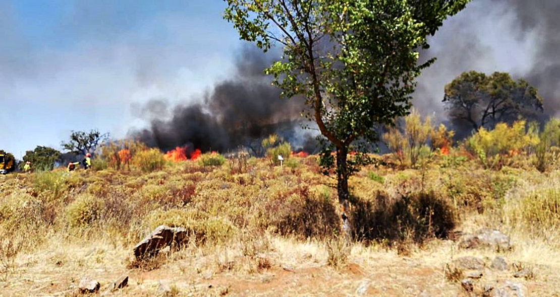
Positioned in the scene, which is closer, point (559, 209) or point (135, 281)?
point (135, 281)

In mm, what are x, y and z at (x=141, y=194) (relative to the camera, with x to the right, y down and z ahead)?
(-5082, 1669, 12062)

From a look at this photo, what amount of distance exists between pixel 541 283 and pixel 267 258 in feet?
13.9

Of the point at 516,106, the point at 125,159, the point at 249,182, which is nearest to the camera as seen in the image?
the point at 249,182

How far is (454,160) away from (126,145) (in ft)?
76.8

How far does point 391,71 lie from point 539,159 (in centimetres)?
1368

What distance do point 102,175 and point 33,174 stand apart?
18.7 feet

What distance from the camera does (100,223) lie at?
771 cm

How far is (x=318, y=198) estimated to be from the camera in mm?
10180

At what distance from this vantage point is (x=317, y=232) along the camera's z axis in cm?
794

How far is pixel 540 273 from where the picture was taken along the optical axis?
5074mm

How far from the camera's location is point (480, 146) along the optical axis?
819 inches

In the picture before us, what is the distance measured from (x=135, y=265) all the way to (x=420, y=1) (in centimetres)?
795

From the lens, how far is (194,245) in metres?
6.81

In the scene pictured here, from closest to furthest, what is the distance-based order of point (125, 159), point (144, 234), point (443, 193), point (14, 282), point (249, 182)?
1. point (14, 282)
2. point (144, 234)
3. point (443, 193)
4. point (249, 182)
5. point (125, 159)

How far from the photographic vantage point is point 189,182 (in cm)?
1438

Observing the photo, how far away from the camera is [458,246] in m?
7.13

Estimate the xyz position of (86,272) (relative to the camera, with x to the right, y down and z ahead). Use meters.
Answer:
(-3.31, 2.11, 5.63)

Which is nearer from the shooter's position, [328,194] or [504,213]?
[504,213]

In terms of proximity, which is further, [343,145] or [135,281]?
[343,145]

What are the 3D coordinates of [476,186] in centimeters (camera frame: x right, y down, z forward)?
(625, 120, 1052)

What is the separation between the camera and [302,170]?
57.1 ft

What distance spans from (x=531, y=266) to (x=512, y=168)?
1118 cm
